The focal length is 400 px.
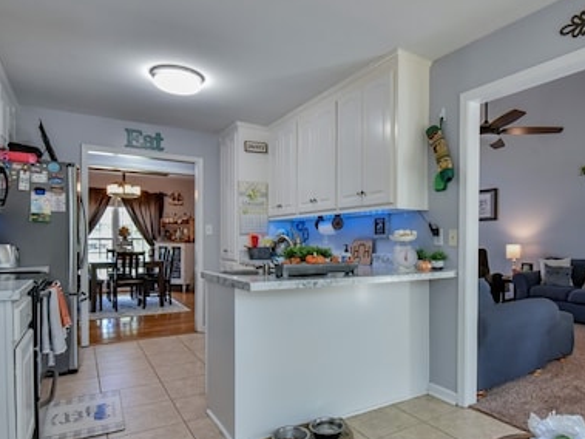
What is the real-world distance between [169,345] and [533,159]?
20.7 feet

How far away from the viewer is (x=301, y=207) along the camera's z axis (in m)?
4.20

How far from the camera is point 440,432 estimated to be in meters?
2.22

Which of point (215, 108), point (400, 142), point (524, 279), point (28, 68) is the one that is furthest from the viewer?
point (524, 279)

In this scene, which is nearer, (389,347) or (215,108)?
(389,347)

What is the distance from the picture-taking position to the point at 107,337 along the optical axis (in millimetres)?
4872

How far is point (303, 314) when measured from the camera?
239 cm

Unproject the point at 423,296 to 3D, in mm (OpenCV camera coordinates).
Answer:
(992, 574, 2835)

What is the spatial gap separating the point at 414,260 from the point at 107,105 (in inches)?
134

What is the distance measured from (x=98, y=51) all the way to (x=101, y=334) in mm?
3327

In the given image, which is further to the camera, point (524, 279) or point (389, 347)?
point (524, 279)

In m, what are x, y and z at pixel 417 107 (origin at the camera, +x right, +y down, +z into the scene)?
(0.96, -0.83, 2.95)

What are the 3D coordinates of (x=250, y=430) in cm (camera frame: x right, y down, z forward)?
(-22, 120, 222)

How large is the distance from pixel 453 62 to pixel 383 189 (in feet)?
3.34

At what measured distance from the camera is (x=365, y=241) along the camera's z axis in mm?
3794

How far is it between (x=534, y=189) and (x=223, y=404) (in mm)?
6284

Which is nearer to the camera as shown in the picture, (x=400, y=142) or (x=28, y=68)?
(x=400, y=142)

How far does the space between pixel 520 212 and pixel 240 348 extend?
6236 millimetres

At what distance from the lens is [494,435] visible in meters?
2.11

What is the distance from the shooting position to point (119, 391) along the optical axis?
3144 mm

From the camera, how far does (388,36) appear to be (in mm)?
2688

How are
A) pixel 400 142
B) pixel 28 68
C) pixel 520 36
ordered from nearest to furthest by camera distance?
pixel 520 36 → pixel 400 142 → pixel 28 68

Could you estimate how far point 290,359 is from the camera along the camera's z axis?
92.5 inches
